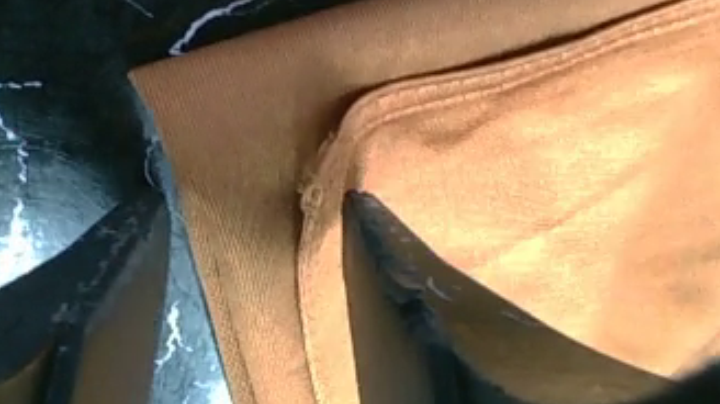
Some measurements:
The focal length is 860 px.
(1) how far is the cloth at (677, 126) away from the gripper tips
Solution: About 8.9 cm
